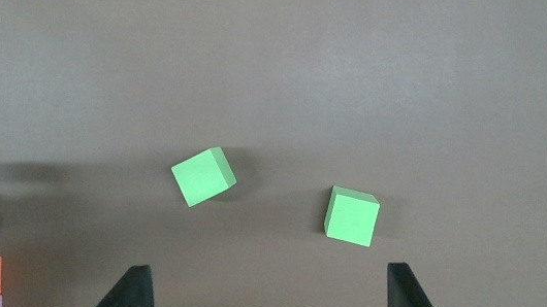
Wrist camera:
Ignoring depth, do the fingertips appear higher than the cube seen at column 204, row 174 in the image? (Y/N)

N.

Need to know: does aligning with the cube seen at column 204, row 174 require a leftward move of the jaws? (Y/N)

Y

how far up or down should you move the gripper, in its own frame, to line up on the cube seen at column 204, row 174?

Shift 49 mm down.

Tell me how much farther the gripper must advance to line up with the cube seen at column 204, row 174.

The cube seen at column 204, row 174: 362 mm.

